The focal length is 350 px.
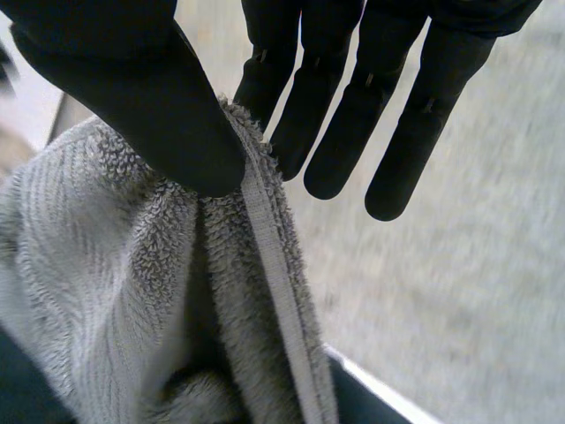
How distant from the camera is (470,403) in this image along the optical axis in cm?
51.7

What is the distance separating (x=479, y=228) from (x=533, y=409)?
0.864 feet

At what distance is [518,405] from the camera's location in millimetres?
494

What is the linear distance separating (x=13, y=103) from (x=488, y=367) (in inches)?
45.13

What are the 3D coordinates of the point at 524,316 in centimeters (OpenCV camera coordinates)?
(34.8, 15.2, 48.8)

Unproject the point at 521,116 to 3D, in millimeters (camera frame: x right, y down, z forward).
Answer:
(339, -130, 483)

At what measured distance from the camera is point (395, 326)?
0.556 m

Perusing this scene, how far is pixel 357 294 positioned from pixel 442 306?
0.424 ft

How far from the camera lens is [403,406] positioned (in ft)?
1.768

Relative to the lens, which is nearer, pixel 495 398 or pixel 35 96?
pixel 495 398

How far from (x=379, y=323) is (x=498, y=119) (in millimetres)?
357

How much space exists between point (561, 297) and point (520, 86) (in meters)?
0.297

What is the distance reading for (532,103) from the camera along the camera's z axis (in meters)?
0.477

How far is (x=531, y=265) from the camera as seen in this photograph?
0.483m

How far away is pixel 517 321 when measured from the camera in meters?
0.491

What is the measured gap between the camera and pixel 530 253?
483 millimetres

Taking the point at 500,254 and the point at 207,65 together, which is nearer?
the point at 500,254

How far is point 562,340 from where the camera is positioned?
47.2 centimetres

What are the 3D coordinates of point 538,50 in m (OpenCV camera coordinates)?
(0.357, -0.218, 0.474)

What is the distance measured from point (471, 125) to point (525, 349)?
12.94 inches
